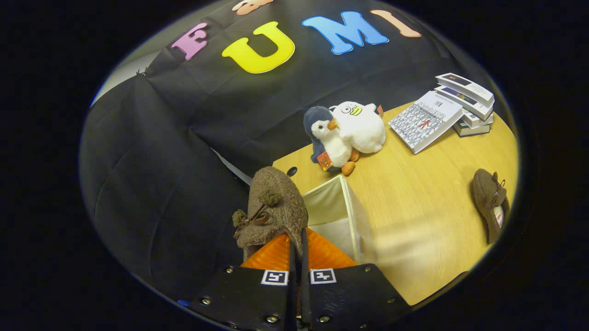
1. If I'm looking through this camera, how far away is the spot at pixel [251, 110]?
69.2 cm
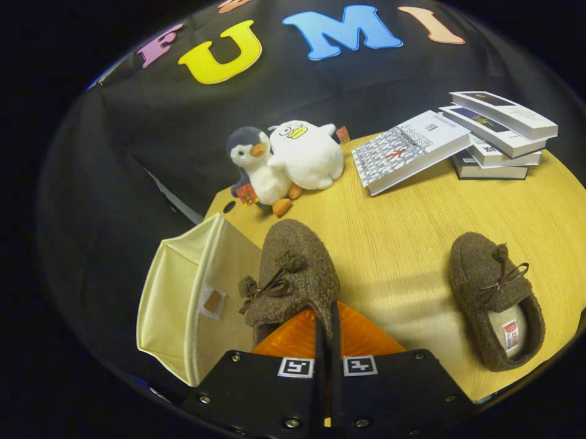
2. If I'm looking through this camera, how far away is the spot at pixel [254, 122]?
66.4 cm
